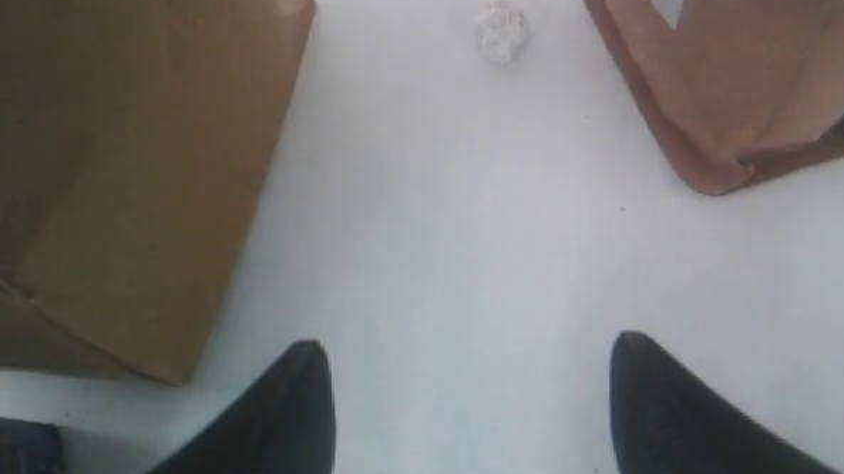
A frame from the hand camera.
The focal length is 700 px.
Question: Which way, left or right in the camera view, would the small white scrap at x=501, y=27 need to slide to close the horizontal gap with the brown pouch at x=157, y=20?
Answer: Left.

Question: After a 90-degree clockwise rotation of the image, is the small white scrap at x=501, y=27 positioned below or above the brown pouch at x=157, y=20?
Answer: Below.

